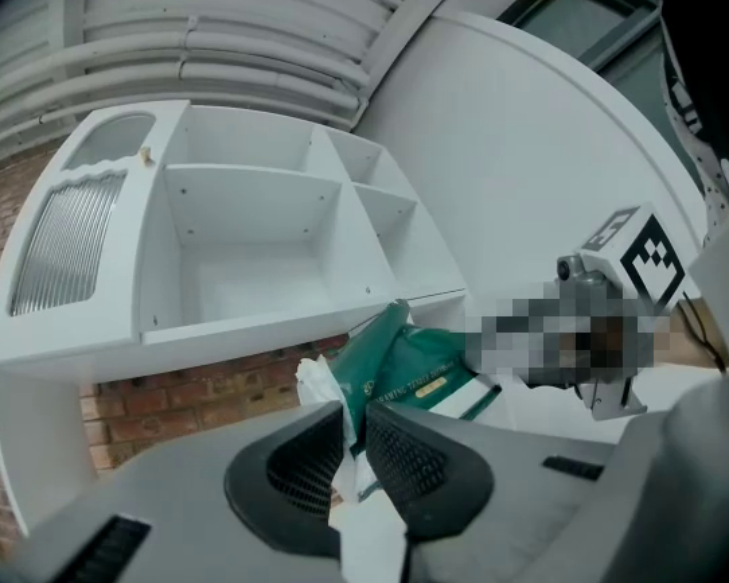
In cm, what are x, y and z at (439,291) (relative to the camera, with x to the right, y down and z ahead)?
(18.0, -0.1, 47.7)

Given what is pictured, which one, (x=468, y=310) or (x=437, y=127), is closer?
(x=468, y=310)

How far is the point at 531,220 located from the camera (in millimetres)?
632

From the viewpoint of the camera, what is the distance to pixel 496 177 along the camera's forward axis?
705 mm

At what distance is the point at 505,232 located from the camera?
721 millimetres

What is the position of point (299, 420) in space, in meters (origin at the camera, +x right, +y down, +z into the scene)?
(-0.029, 0.058, 0.079)

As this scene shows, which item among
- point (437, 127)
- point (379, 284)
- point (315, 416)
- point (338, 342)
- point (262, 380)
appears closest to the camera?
point (315, 416)

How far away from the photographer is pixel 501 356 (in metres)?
0.13

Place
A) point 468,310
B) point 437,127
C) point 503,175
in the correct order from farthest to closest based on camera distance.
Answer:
point 437,127
point 503,175
point 468,310

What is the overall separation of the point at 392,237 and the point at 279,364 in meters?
0.57

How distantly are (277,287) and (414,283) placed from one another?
43.5 cm

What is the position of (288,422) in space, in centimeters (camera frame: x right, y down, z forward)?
(-3.3, 5.8, 7.6)

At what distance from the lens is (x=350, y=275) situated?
49.1cm

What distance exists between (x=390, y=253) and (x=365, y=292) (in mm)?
352

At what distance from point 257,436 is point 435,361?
128 mm

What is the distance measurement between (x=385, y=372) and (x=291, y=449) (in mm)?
79

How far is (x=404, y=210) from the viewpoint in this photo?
0.66 metres

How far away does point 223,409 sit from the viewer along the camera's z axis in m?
0.38

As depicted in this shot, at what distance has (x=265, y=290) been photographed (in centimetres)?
49.7

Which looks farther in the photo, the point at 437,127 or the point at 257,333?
the point at 437,127

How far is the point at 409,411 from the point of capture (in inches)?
3.61

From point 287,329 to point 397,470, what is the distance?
0.904 feet

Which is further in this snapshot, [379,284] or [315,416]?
[379,284]
